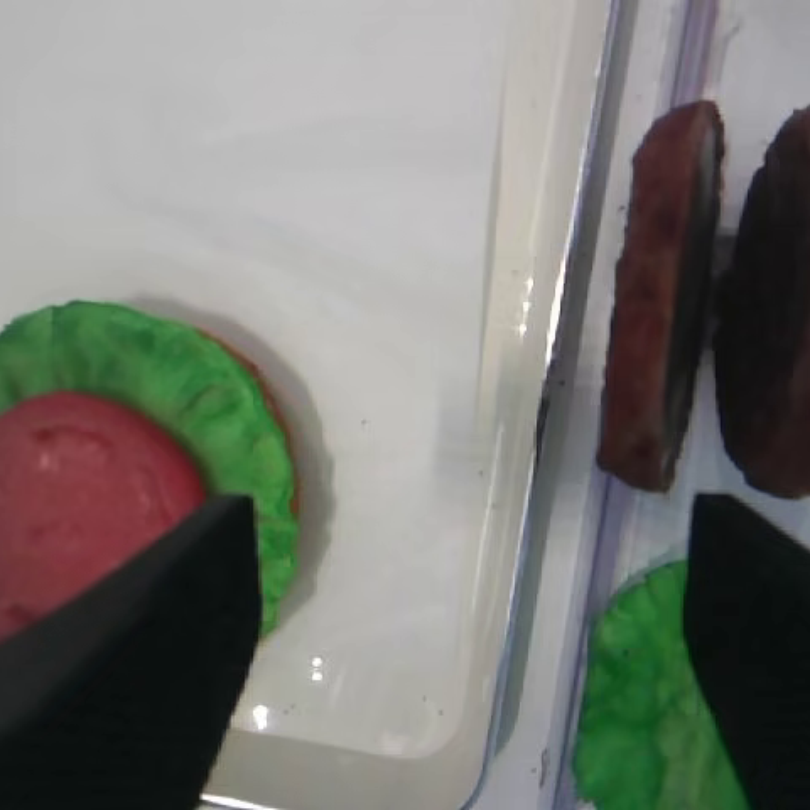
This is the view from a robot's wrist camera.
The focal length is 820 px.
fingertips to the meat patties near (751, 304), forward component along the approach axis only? around 3.6 inches
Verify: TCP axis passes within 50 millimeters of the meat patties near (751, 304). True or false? false
